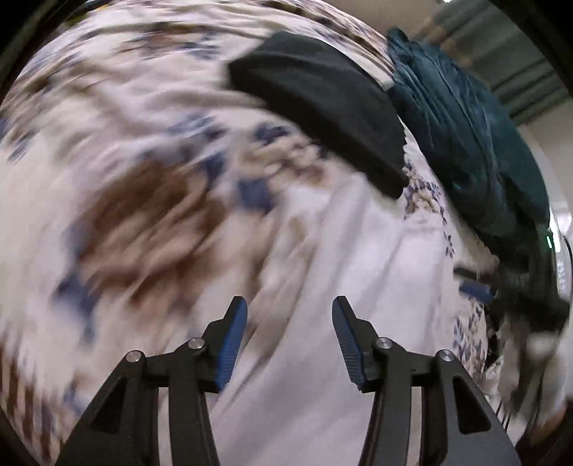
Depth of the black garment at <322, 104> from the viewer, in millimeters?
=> Around 233 millimeters
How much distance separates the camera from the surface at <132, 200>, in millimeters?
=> Around 149 millimeters
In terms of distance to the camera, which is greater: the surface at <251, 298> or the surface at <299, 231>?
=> The surface at <299, 231>
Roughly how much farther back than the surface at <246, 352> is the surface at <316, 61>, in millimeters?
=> Around 89 millimeters
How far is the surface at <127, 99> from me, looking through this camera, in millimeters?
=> Around 154 millimeters
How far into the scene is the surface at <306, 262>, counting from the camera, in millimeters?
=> Around 209 millimeters
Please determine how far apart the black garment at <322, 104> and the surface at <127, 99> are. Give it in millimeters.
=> Around 238 millimeters
